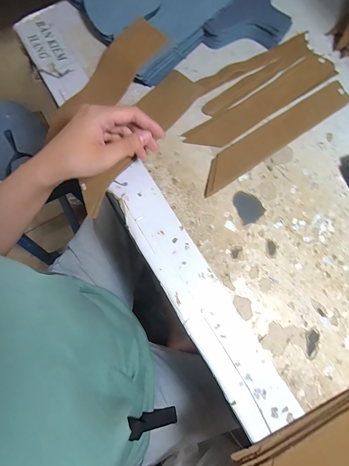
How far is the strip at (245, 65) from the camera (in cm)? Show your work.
Edge pixels: (201, 88), (305, 42)
True size ~ 16.7 cm
Apparent size = sqrt((305 - 201)**2 + (88 - 42)**2) = 114 px
Focal length ~ 270 px
Depth = focal length * true size / apparent size = 270 * 16.7 / 114 = 39.6 cm
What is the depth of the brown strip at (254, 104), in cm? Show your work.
Edge pixels: (196, 144), (328, 61)
True size ~ 21.8 cm
Apparent size = sqrt((328 - 196)**2 + (144 - 61)**2) = 156 px
Depth = focal length * true size / apparent size = 270 * 21.8 / 156 = 37.7 cm
